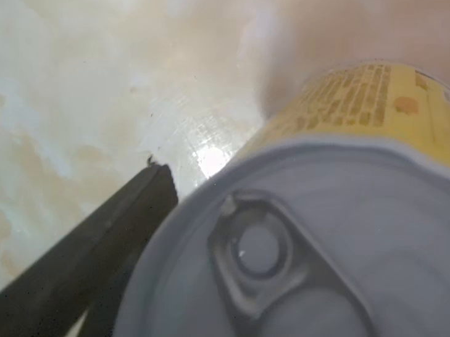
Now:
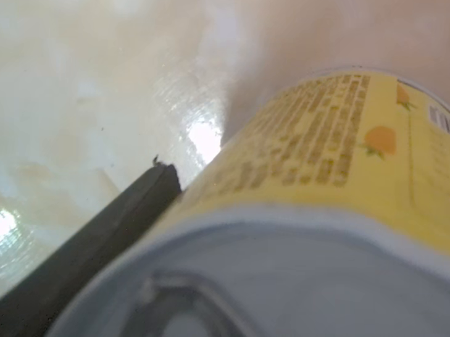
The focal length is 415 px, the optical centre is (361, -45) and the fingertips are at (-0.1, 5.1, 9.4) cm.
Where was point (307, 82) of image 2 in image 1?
[335, 71]
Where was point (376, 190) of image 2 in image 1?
[407, 130]
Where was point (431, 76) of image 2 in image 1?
[444, 68]
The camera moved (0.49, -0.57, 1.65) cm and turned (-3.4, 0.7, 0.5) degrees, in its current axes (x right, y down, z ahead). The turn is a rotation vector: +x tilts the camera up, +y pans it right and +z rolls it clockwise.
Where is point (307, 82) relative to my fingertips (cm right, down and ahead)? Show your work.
Match in image 1: (335, 71)
Lens distortion: small
With the camera's turn undone = (335, 71) rotated by (3.4, -0.7, -0.5) degrees = (331, 45)
Shift in y = 45 − 82 = -37 px
Pixels from centre = 45 − (-45) = 90 px
Depth = (focal length × move down − pixels from centre × move ahead) / shift = (415 × (-0.57) − 90 × 1.65) / (-37) = (-236.55 − 148.5) / (-37) = -385.05 / (-37) = 10.4 cm
Right of the camera ≈ -1.4 cm
Down from the camera ≈ 3.0 cm
Offset = (right, down, depth) − fingertips = (-1.4, 3.0, 10.4) − (-0.1, 5.1, 9.4) = (-1.3, -2.1, 1.0) cm
If I closed now, would that point be between the fingertips? no
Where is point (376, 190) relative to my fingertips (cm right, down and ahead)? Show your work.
Match in image 1: (407, 130)
Lens distortion: small
With the camera's turn undone = (407, 130) rotated by (3.4, -0.7, -0.5) degrees = (402, 101)
Shift in y = 101 − 190 = -89 px
Pixels from centre = 101 − (-45) = 146 px
Depth = (focal length × move down − pixels from centre × move ahead) / shift = (415 × (-0.57) − 146 × 1.65) / (-89) = (-236.55 − 240.9) / (-89) = -477.45 / (-89) = 5.4 cm
Right of the camera ≈ 0.2 cm
Down from the camera ≈ 2.8 cm
Offset = (right, down, depth) − fingertips = (0.2, 2.8, 5.4) − (-0.1, 5.1, 9.4) = (0.3, -2.3, -4.0) cm
If I closed now, would that point be between the fingertips? no
